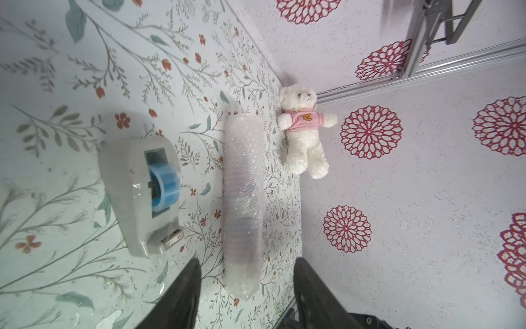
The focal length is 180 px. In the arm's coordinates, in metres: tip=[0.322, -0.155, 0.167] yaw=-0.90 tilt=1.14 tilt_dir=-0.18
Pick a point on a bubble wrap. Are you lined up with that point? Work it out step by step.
Bubble wrap: at (245, 138)
Spot straight below the gripper: (110, 236)
Error right in the image ≈ 0.169 m
Error up in the image ≈ 0.128 m
Image right, in the arm's axes = (cos(yaw), sin(yaw)) = (cos(-0.90), sin(-0.90)) = (0.622, -0.783)
Image up, in the arm's axes = (-sin(yaw), cos(yaw)) = (0.783, 0.622)
Move = error right × image right + error up × image up = 0.169 × (0.622, -0.783) + 0.128 × (0.783, 0.622) = (0.205, -0.053) m
Goal = tip + move = (0.322, -0.155) + (0.205, -0.053) = (0.527, -0.208) m
Length of the move = √(0.205² + (-0.053)²) = 0.212 m
Lined up (within 0.02 m)? 0.212 ≥ 0.02, so no
